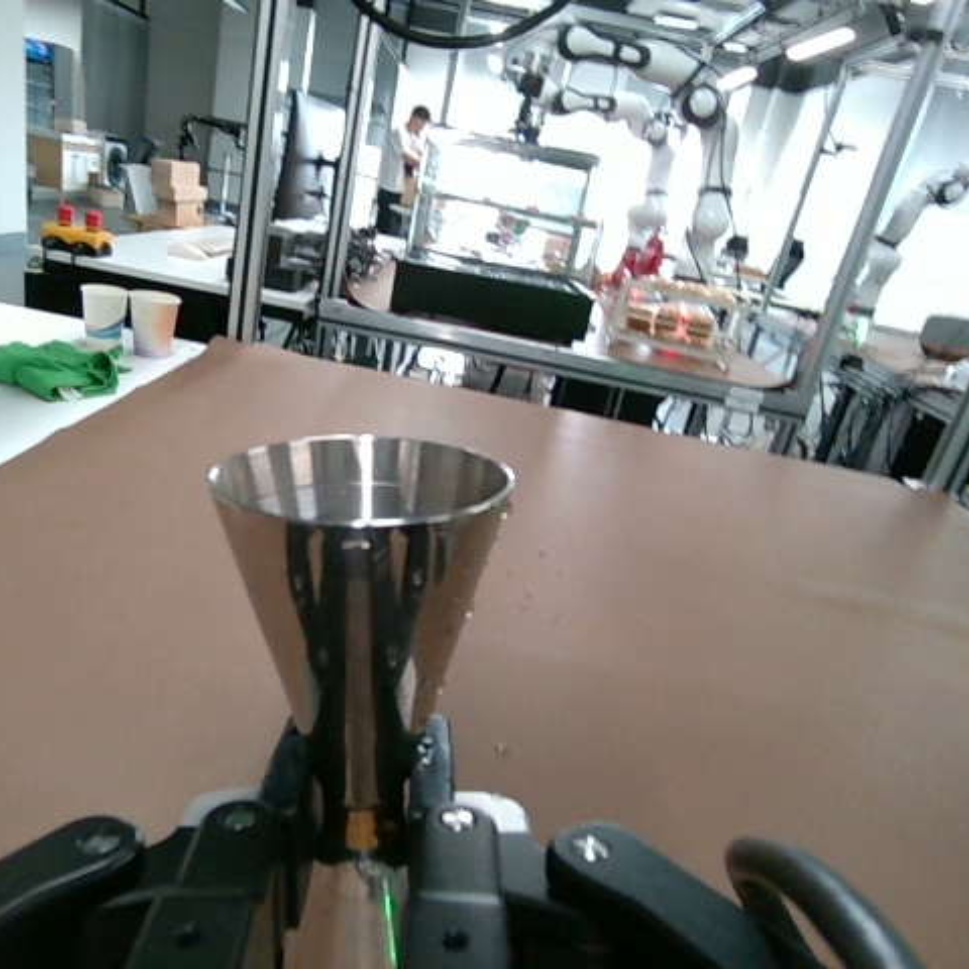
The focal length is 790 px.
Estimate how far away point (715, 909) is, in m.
0.097
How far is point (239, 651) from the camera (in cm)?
52.5
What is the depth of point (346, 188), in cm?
185.2
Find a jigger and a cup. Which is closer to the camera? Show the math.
Jigger: pixel (362, 533), depth ≈ 10.8 cm
Cup: pixel (156, 307), depth ≈ 115.5 cm
Compare the depths: 10.8 < 115.5
Closer: jigger
